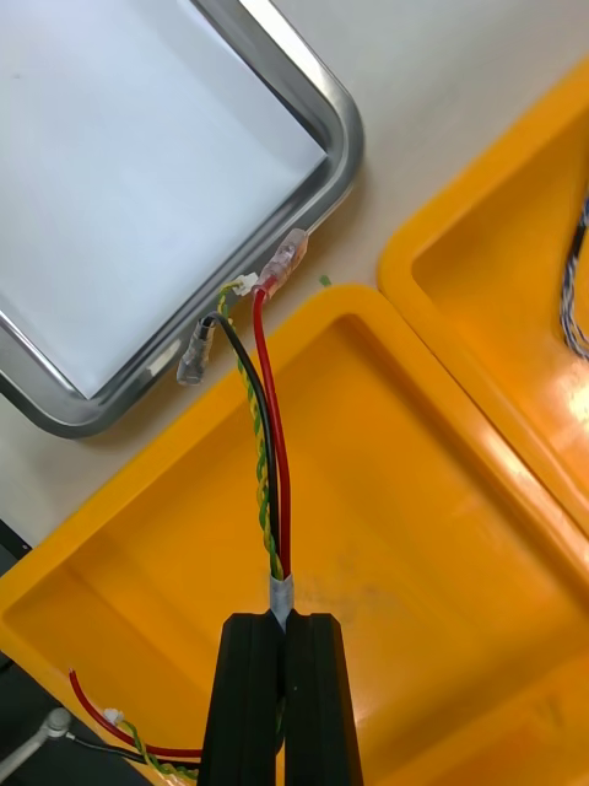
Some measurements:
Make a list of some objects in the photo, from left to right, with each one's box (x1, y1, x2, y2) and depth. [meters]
1. metal tray: [0, 0, 363, 438]; 0.247 m
2. white paper sheet: [0, 0, 324, 397]; 0.282 m
3. yellow plastic bin: [0, 286, 589, 786]; 0.339 m
4. yellow plastic bin: [379, 59, 589, 533]; 0.289 m

